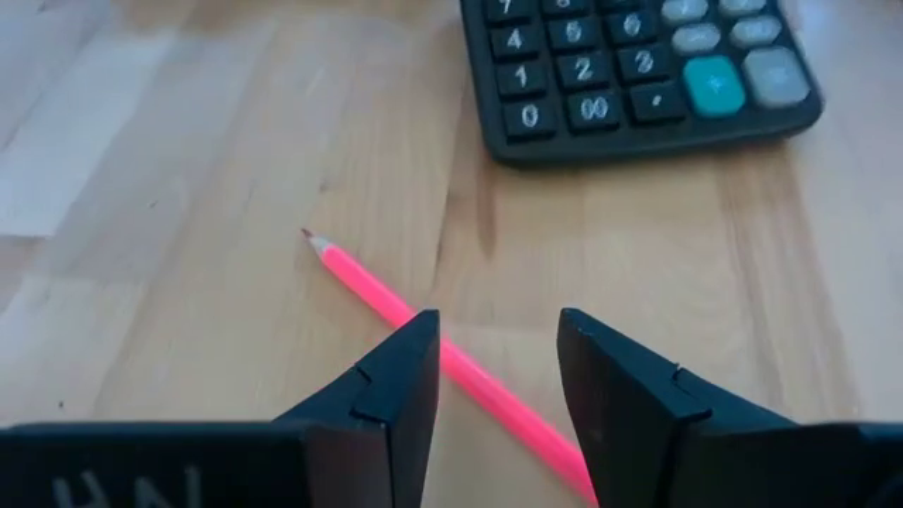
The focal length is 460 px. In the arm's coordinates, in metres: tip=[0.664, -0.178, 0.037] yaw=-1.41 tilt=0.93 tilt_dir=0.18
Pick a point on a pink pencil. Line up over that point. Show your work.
Pink pencil: pixel (477, 384)
Spot straight below the gripper: (493, 371)
Error right in the picture ≈ -0.005 m
Error up in the picture ≈ -0.004 m
Picture right, in the arm's axes = (cos(yaw), sin(yaw)) = (cos(-1.41), sin(-1.41)) = (0.160, -0.987)
Picture up, in the arm's axes = (-sin(yaw), cos(yaw)) = (0.987, 0.160)
Move = error right · picture right + error up · picture up = -0.005 · (0.160, -0.987) + (-0.004) · (0.987, 0.160) = (-0.005, 0.004) m
Goal = tip + move = (0.664, -0.178) + (-0.005, 0.004) = (0.659, -0.174) m
Length of the move = √((-0.005)² + 0.004²) = 0.006 m
Already lined up (within 0.02 m)? 0.006 < 0.02, so yes
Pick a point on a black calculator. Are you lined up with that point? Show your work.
Black calculator: pixel (637, 64)
Spot straight below the gripper: (493, 371)
Error right in the picture ≈ 0.055 m
Error up in the picture ≈ 0.101 m
Picture right, in the arm's axes = (cos(yaw), sin(yaw)) = (cos(-1.41), sin(-1.41)) = (0.160, -0.987)
Picture up, in the arm's axes = (-sin(yaw), cos(yaw)) = (0.987, 0.160)
Move = error right · picture right + error up · picture up = 0.055 · (0.160, -0.987) + 0.101 · (0.987, 0.160) = (0.108, -0.038) m
Goal = tip + move = (0.664, -0.178) + (0.108, -0.038) = (0.772, -0.216) m
Length of the move = √(0.108² + (-0.038)²) = 0.114 m
Lined up (within 0.02 m)? 0.114 ≥ 0.02, so no
